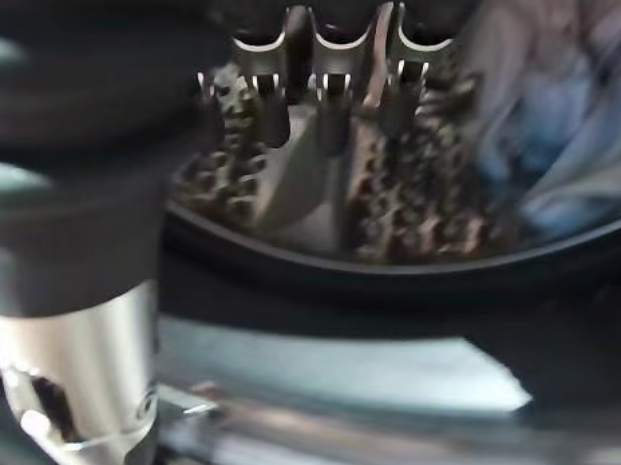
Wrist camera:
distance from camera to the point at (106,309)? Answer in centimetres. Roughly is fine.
7
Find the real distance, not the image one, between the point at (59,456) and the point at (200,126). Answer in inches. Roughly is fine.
3
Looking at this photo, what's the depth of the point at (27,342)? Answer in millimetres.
66
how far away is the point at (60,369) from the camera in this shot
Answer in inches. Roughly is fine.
3
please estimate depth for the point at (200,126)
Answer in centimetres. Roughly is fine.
6
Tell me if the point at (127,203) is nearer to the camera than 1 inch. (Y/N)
N.
